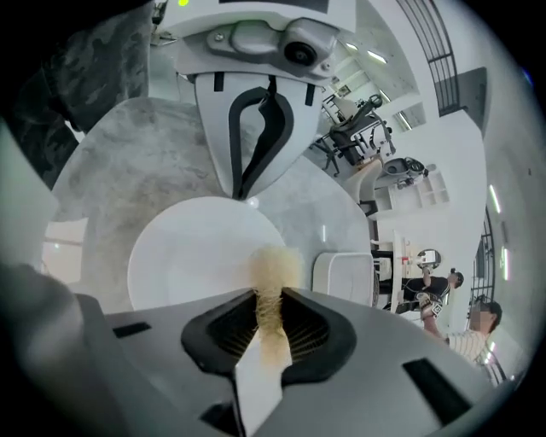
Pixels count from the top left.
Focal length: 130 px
The distance from the camera to the point at <346, 281> comes out to 225 mm.
The depth of the point at <317, 285> minus the depth of the point at <223, 287> comes out to 54 mm.
Depth comparison of the point at <277, 259> and the point at <380, 155>: the farther is the point at <380, 155>.
Looking through the camera, the point at <222, 219> is about 119 mm away.
The point at <155, 246> appears at a camera distance of 84 mm.
The actual distance between the point at <346, 281> and the point at <277, 259> is close to 194 mm.
